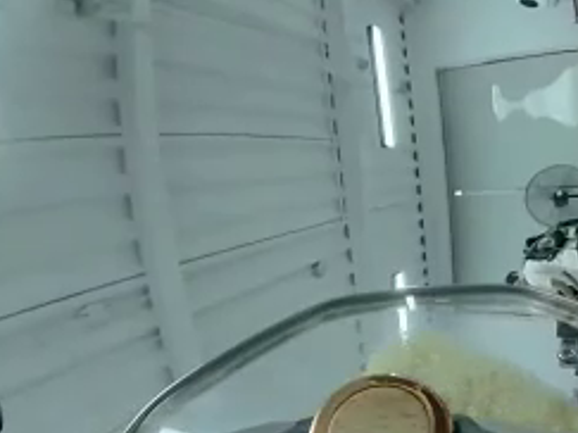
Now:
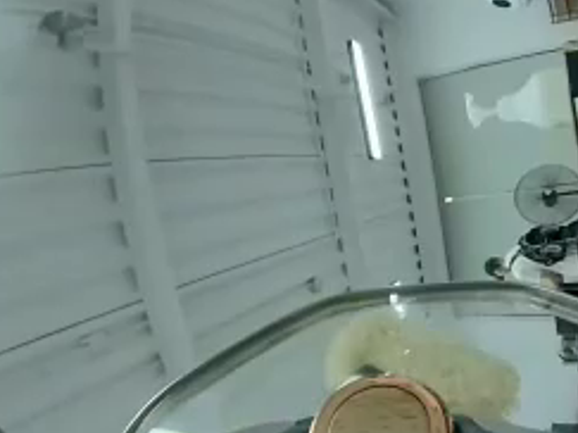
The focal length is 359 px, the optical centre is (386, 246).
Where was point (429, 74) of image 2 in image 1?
[447, 65]
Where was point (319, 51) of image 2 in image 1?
[339, 34]
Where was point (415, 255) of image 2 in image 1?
[420, 246]
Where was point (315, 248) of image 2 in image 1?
[321, 233]
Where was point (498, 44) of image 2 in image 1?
[519, 39]
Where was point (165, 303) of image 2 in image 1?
[167, 278]
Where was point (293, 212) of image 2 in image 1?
[302, 195]
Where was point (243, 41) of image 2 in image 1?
[263, 19]
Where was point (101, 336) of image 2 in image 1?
[101, 307]
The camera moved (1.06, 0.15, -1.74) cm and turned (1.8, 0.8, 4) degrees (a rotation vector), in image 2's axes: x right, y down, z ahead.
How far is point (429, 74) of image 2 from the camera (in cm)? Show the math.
In image 1: (447, 65)
Lens distortion: too large to triangulate
Estimated depth ≈ 454.4 cm
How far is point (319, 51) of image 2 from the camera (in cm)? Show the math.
In image 1: (339, 34)
Lens distortion: too large to triangulate
Estimated depth ≈ 313.4 cm
